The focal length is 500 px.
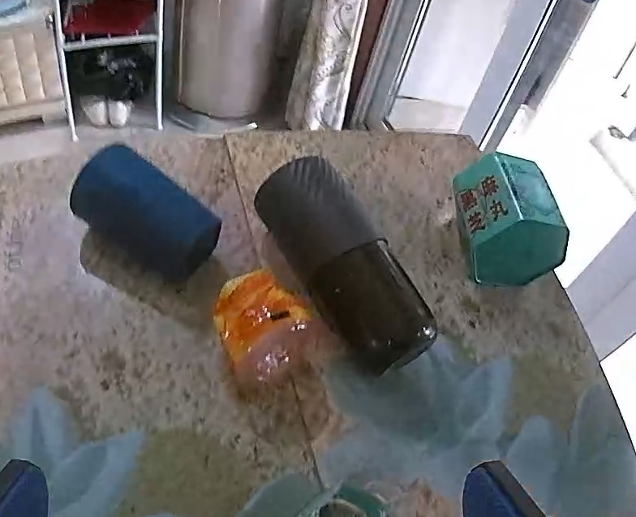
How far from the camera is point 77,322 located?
0.358 metres

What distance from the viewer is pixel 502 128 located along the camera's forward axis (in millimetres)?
1192

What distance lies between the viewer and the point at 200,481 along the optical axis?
1.007 feet

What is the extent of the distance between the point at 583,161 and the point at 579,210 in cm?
43.9

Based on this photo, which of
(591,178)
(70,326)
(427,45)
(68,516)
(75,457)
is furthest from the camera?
(591,178)

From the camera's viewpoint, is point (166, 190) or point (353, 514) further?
point (166, 190)

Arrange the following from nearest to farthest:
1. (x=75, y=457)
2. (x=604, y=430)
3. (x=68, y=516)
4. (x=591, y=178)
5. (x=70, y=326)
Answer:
(x=68, y=516) → (x=75, y=457) → (x=70, y=326) → (x=604, y=430) → (x=591, y=178)

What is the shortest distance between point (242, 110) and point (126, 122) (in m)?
0.413

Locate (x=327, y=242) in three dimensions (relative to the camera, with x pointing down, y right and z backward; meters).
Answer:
(-0.012, 0.007, -0.372)

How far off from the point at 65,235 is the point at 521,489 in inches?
16.48

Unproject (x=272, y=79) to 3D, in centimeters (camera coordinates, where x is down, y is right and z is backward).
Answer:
(-66.1, -15.2, -175.1)

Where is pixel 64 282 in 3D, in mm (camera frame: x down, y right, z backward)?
(15, -210, -377)

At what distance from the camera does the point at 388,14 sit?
149.6 cm

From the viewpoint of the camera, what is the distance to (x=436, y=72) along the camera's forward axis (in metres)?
1.751

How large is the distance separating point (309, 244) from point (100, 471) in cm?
22.5

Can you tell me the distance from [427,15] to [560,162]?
3.540ft

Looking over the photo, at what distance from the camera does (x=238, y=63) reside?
1544 millimetres

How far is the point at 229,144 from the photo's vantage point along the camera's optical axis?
0.520m

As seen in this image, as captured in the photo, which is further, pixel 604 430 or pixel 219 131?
pixel 219 131

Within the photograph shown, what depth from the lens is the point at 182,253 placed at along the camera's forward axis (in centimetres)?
36.2

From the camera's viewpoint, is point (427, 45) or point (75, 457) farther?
point (427, 45)

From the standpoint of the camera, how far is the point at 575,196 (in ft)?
6.725

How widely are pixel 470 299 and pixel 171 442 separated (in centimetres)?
30.0
